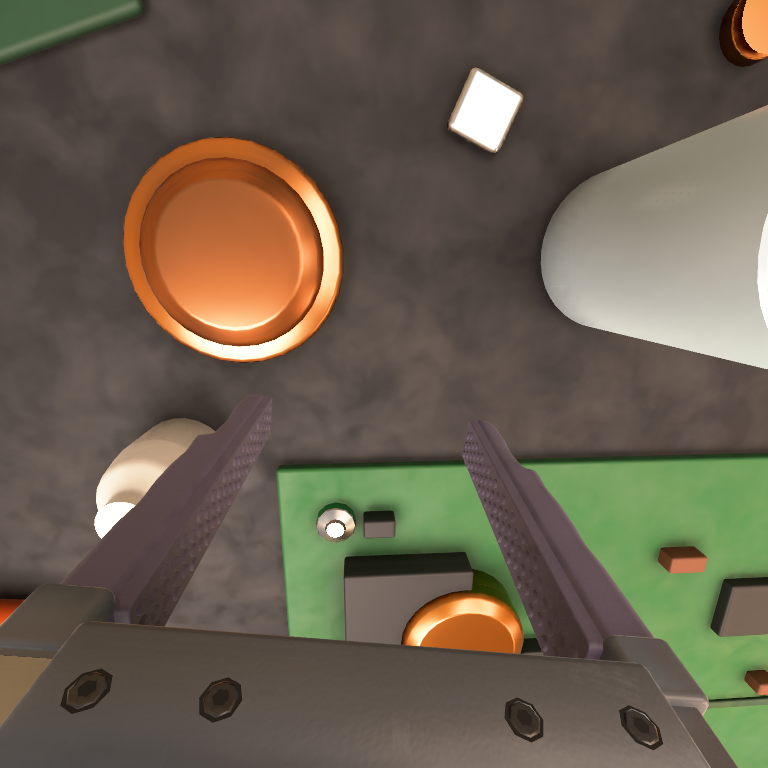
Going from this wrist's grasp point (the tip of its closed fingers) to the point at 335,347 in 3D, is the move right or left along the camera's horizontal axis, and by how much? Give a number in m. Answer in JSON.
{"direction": "left", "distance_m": 0.026}

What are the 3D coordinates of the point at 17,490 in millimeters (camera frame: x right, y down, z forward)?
(-250, 73, 272)

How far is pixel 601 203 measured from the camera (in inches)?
7.63

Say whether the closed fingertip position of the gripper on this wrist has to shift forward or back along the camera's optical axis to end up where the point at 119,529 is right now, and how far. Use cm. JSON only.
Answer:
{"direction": "back", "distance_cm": 8.4}

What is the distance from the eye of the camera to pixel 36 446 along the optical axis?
26.5 cm

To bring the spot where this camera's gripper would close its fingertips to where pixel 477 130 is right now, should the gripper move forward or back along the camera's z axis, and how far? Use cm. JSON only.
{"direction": "forward", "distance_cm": 5.6}

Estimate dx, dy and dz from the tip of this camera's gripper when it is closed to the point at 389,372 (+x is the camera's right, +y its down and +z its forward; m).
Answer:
(0.010, -0.025, 0.099)

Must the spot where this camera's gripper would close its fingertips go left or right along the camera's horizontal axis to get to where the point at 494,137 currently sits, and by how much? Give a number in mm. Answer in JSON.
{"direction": "right", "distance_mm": 68}

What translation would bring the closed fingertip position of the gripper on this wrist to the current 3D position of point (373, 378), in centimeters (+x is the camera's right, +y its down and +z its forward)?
(-0.1, -2.1, 9.9)

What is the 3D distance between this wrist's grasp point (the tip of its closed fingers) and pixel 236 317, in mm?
106

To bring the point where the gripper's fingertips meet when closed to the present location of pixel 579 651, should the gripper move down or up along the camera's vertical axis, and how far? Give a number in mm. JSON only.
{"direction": "down", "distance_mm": 33}

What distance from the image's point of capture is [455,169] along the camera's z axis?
235 millimetres

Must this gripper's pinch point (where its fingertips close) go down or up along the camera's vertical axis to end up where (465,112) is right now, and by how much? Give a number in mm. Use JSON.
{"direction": "up", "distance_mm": 168}

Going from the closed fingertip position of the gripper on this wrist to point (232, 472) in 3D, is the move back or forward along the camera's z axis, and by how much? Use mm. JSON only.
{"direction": "back", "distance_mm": 52}

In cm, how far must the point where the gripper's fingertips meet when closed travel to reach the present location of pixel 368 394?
10.3

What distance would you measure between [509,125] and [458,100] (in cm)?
3.2

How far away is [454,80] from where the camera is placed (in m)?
0.222

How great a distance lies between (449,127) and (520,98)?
4.1 cm

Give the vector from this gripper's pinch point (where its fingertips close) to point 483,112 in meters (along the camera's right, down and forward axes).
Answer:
(0.061, -0.168, 0.053)

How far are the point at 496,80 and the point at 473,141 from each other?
3.1 cm
